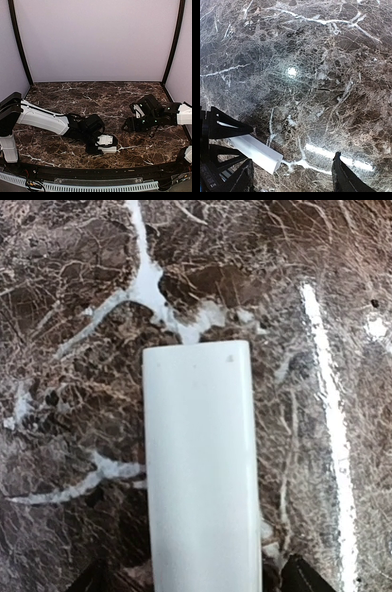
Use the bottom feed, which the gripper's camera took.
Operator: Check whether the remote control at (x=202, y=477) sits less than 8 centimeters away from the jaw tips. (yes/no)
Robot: Yes
